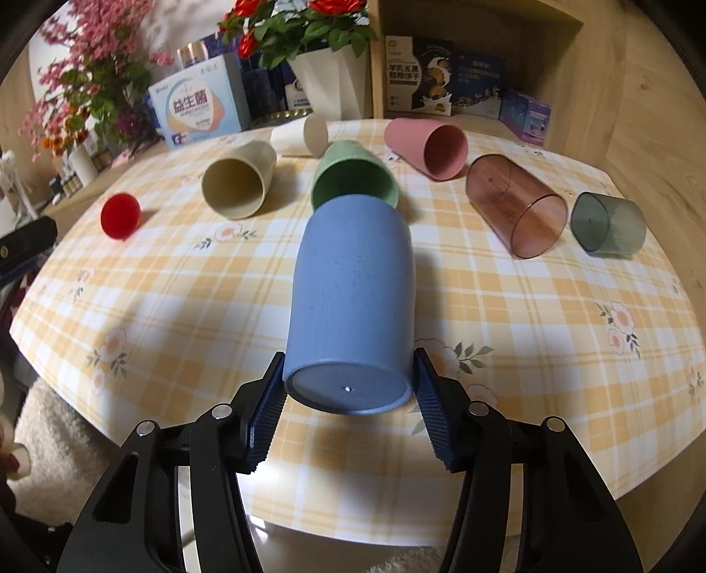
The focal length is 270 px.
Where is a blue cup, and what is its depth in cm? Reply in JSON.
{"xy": [351, 321], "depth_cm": 9.7}
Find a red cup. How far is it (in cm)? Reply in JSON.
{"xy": [435, 148], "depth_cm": 30.0}
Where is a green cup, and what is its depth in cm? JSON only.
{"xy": [349, 169], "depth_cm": 23.3}
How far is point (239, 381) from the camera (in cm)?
15.7
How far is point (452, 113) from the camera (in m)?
0.593
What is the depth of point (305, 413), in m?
0.144
